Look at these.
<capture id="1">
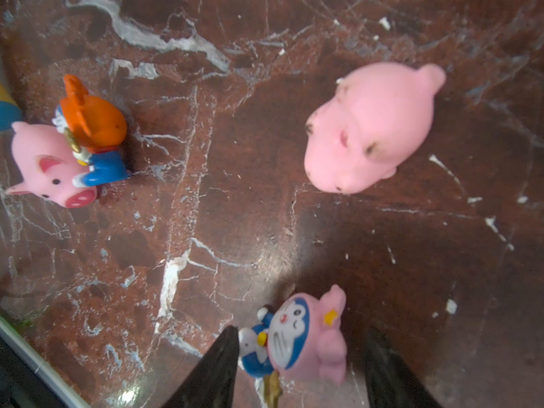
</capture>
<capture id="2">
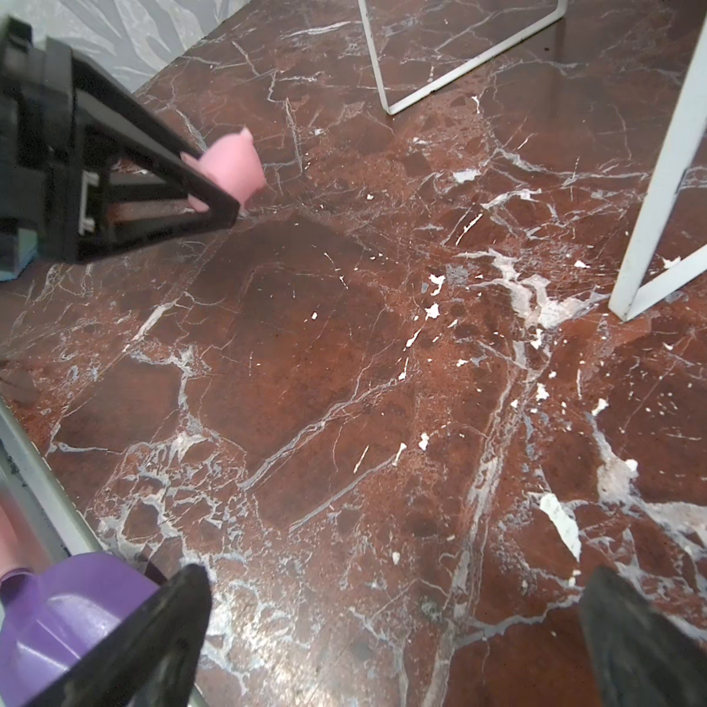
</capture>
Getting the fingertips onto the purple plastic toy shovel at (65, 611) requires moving 6.1 inches left, 3.9 inches down and 2.3 inches forward.
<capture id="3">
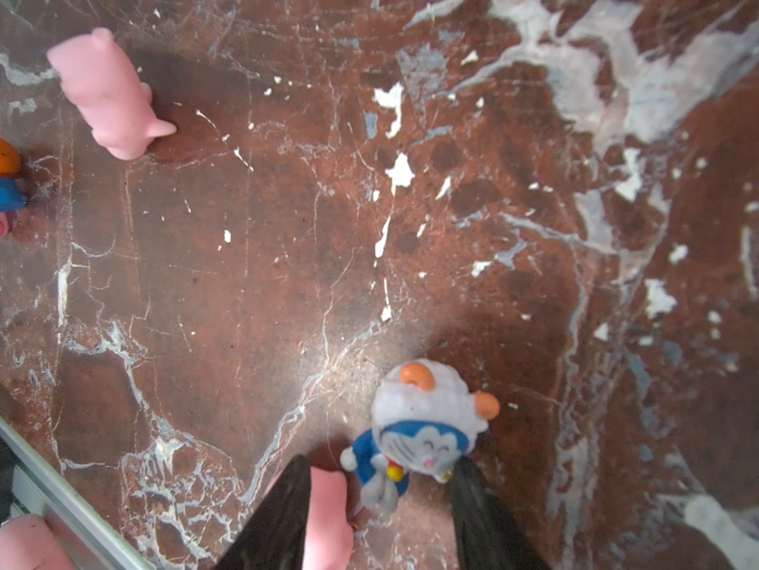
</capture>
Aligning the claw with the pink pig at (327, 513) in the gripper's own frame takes 0.6 inches left and 1.1 inches down.
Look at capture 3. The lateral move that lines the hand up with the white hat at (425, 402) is 0.6 inches right.
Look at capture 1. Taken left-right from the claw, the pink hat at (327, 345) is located 0.4 inches right.
